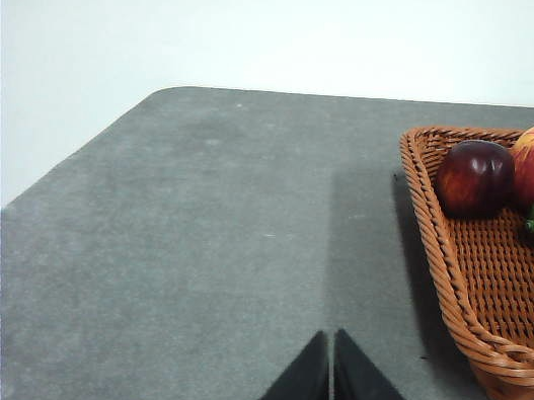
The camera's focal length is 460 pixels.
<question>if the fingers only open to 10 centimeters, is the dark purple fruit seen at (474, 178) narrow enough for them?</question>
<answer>yes</answer>
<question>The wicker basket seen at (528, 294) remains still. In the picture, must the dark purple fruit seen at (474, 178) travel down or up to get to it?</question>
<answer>down</answer>
